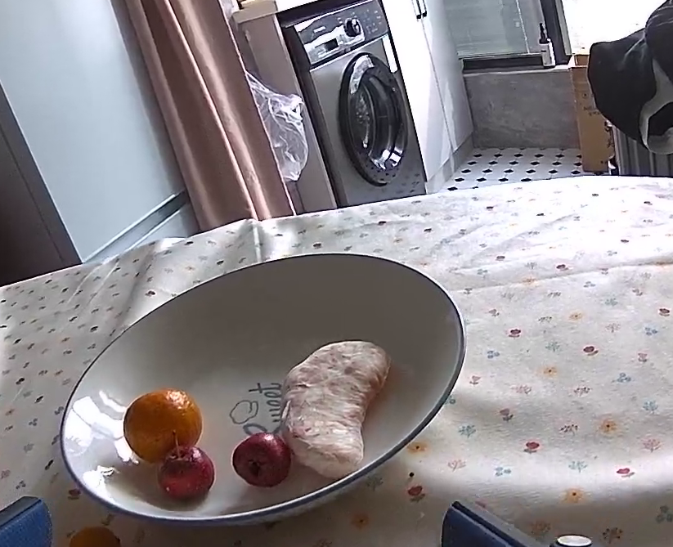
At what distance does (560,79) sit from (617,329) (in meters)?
2.460

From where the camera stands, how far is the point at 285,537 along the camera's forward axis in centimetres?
23.9

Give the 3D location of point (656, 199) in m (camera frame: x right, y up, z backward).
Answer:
(0.254, 0.065, -0.435)

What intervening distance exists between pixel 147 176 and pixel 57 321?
773mm

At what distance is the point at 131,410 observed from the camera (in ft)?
0.916

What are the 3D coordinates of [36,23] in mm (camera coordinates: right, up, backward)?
(-525, 480, -958)

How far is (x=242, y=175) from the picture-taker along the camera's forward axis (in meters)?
1.336

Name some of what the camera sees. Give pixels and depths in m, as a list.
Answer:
- peeled pomelo wedge (334, 407): 0.275 m
- white bowl (391, 301): 0.333 m

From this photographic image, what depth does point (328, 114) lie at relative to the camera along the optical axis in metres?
1.733

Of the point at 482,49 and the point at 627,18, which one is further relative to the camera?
the point at 482,49

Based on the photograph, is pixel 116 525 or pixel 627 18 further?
pixel 627 18

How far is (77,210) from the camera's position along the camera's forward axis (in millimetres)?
1056

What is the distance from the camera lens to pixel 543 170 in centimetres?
243.6

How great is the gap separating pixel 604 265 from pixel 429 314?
13.8 centimetres

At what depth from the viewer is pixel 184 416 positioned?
27.6cm

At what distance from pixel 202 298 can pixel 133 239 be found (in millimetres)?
863

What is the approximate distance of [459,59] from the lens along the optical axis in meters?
2.689

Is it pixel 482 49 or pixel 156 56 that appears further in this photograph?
pixel 482 49
